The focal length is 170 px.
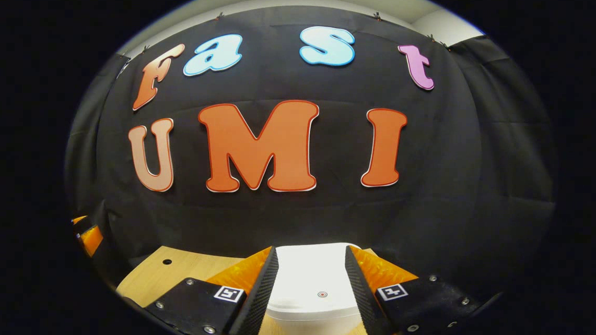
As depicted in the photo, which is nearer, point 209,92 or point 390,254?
point 209,92

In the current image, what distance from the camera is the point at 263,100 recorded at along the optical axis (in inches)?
14.57

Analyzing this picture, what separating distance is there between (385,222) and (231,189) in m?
0.515

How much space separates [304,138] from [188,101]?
336 mm

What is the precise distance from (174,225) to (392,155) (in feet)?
2.522

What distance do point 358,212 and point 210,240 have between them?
502 millimetres

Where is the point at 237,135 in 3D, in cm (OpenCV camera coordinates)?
(-14.4, -8.7, 37.2)

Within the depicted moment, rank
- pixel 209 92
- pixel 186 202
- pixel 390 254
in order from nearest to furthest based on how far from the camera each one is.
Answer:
1. pixel 209 92
2. pixel 186 202
3. pixel 390 254

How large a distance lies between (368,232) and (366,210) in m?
0.115

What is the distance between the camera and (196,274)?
392 millimetres

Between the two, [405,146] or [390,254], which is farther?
[390,254]

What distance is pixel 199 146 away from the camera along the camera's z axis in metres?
0.372

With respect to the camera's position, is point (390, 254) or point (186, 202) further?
point (390, 254)

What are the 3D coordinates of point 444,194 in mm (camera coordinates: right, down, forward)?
(578, 111, 462)

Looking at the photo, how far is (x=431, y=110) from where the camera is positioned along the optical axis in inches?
17.54

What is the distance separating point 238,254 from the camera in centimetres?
48.7

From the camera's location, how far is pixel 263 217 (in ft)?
1.455

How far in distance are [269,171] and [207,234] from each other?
33.6 cm

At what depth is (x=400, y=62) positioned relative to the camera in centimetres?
39.5

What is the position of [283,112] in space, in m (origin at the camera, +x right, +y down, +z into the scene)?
(-0.036, -0.147, 0.377)

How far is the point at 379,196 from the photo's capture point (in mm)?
471

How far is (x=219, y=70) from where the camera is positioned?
1.108ft

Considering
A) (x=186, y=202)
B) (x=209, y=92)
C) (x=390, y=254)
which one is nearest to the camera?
(x=209, y=92)
